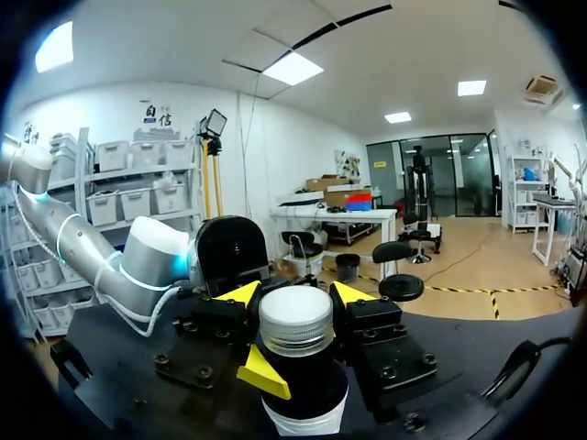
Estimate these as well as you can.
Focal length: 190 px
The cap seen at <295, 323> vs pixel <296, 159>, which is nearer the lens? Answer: the cap seen at <295, 323>
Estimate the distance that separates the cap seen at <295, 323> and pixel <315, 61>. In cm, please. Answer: 257.2 cm
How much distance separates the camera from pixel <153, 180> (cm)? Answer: 133.9 cm
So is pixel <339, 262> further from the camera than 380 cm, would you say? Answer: no
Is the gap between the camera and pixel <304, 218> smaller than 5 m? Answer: yes
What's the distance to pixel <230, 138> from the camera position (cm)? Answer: 219.1 cm
